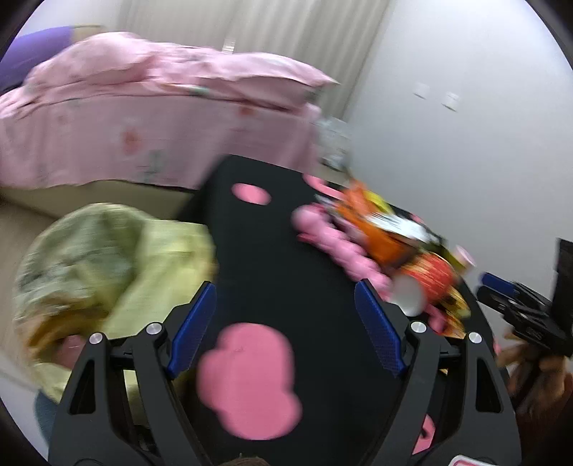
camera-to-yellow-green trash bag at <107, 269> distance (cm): 19.1
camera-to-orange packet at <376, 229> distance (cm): 25.5
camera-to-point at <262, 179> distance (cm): 33.4
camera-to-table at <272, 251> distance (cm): 22.8
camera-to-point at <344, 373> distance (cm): 15.0
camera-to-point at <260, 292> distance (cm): 18.4
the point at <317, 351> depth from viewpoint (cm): 16.0
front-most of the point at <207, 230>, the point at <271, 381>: point at <271, 381>
